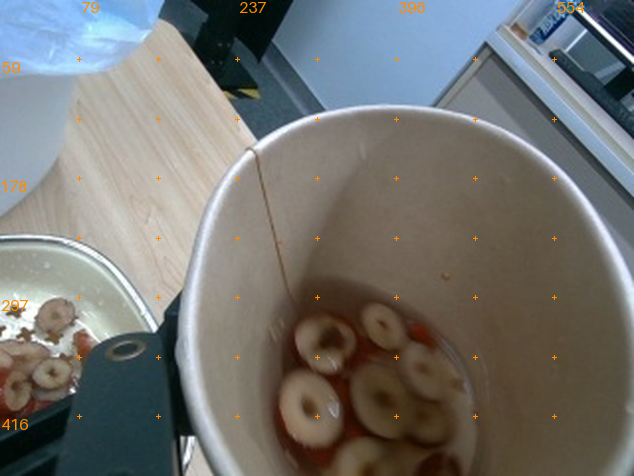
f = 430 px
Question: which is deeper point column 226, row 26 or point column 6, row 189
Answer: point column 226, row 26

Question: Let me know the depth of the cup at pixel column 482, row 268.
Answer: 11.0 cm

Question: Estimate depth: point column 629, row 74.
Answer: 142.8 cm

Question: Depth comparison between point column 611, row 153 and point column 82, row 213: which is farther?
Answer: point column 611, row 153

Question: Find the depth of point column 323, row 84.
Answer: 174.1 cm

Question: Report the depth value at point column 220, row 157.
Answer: 50.1 cm

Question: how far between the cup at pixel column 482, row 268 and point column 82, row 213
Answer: 35.9 cm

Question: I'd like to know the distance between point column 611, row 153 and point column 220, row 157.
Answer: 109.7 cm

